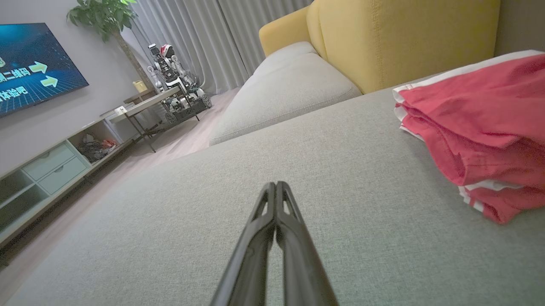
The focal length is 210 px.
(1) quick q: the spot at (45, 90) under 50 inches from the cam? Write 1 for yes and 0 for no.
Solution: 0
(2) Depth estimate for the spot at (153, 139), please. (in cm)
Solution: 280.2 centimetres.
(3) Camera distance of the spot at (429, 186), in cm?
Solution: 20.9 centimetres.
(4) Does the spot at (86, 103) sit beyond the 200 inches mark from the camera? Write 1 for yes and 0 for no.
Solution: 0
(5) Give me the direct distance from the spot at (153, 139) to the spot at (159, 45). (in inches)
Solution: 77.9 inches.
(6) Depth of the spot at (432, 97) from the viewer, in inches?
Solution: 8.3 inches.
